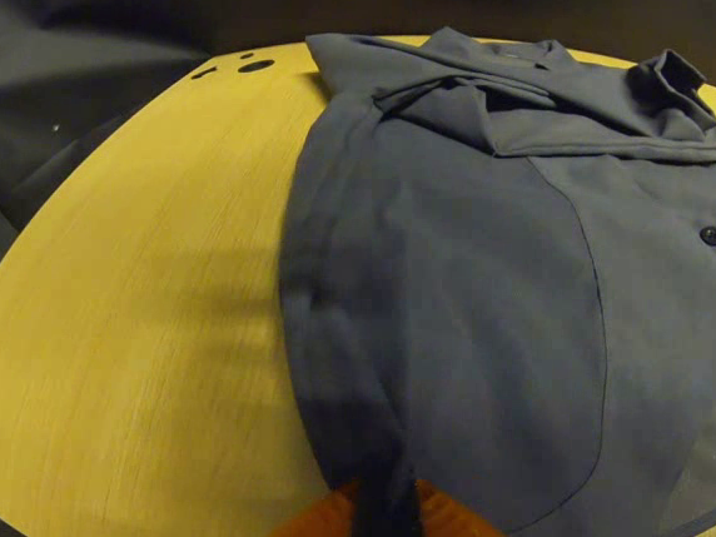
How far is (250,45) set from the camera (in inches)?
23.56

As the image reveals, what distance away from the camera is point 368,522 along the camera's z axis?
0.095m

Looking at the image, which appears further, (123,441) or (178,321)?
(178,321)

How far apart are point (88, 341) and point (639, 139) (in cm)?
40.7

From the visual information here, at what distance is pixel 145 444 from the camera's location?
0.150 m

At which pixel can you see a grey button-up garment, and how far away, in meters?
(541, 272), 0.178 meters

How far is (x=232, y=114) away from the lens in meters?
0.390

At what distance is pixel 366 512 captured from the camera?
0.101m

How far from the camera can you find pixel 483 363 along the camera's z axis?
5.94 inches

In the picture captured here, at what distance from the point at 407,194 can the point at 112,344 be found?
0.649ft

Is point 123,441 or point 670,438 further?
point 123,441

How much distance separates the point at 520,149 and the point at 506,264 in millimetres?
121

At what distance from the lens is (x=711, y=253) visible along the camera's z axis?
16.4 cm

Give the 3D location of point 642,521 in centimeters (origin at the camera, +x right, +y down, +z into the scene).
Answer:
(10.4, 10.2, 9.0)

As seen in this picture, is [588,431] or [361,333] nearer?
[588,431]

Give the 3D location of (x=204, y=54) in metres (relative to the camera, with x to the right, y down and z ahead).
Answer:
(-0.291, -0.463, 0.613)

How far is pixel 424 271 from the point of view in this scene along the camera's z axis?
0.611 feet

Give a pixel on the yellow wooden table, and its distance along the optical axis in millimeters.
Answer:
(129,334), 199 millimeters

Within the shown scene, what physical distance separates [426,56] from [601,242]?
0.870 feet
